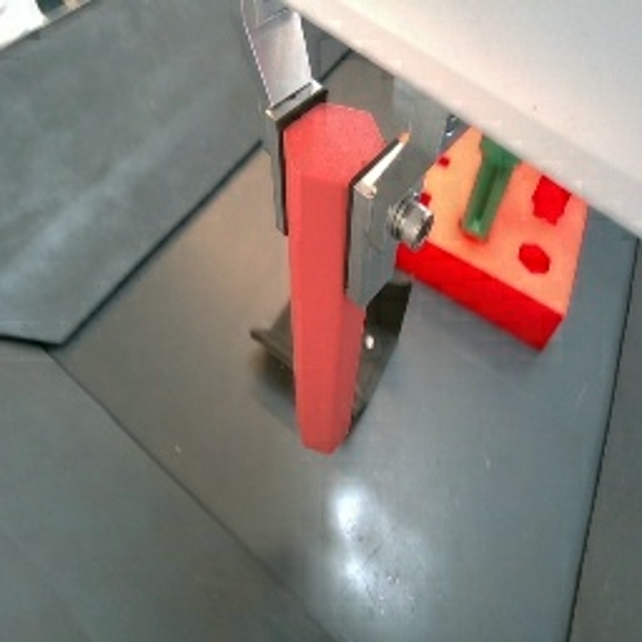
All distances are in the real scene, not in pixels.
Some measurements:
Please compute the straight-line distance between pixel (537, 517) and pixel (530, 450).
48 mm
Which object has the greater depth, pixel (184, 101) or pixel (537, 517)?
pixel (184, 101)
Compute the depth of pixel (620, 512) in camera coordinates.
326 mm
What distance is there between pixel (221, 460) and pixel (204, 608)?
112 mm
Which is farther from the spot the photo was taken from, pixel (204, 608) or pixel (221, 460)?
pixel (221, 460)
